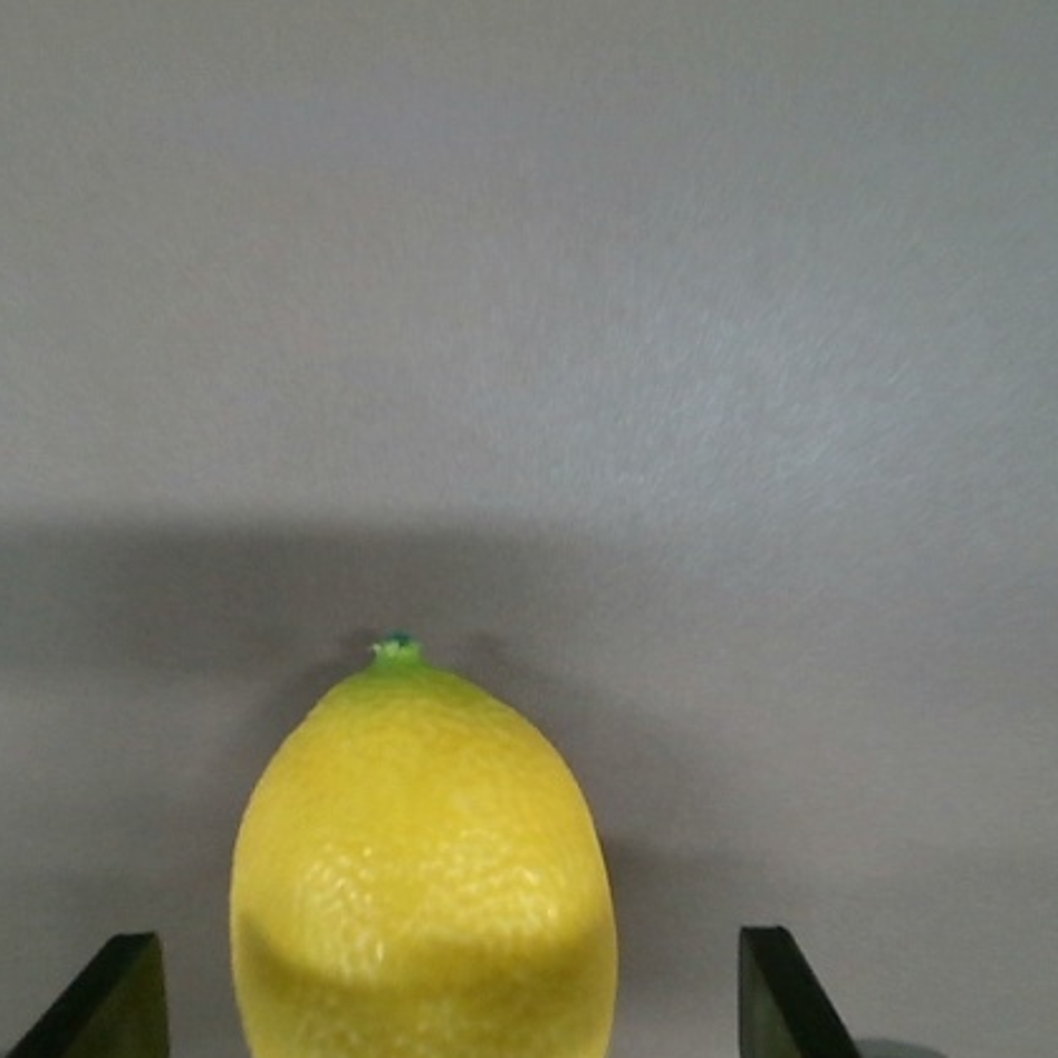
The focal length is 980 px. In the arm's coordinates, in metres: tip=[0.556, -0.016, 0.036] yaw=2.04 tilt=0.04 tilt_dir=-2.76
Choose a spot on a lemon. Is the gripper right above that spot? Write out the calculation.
Lemon: pixel (425, 927)
Where the gripper would land: (454, 945)
Gap right in the image ≈ -0.003 m
Gap up in the image ≈ 0.010 m
Image right, in the arm's axes = (cos(yaw), sin(yaw)) = (cos(2.04), sin(2.04)) = (-0.452, 0.892)
Image up, in the arm's axes = (-sin(yaw), cos(yaw)) = (-0.892, -0.452)
Move = gap right × image right + gap up × image up = -0.003 × (-0.452, 0.892) + 0.010 × (-0.892, -0.452) = (-0.008, -0.007) m
Goal = tip + move = (0.556, -0.016) + (-0.008, -0.007) = (0.548, -0.023) m
Distance to move = √((-0.008)² + (-0.007)²) = 0.011 m
Lined up (within 0.02 m)? 0.011 < 0.02, so yes
